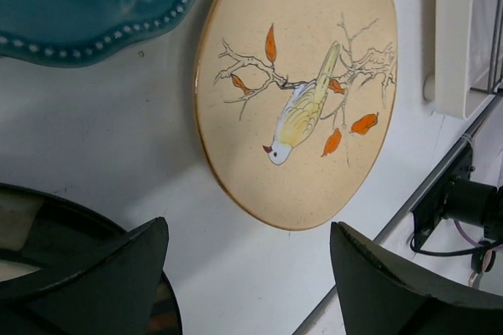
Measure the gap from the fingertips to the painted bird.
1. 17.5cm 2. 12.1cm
2. 12.1cm
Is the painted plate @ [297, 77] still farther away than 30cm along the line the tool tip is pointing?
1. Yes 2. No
2. No
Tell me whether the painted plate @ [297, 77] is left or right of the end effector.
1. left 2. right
2. right
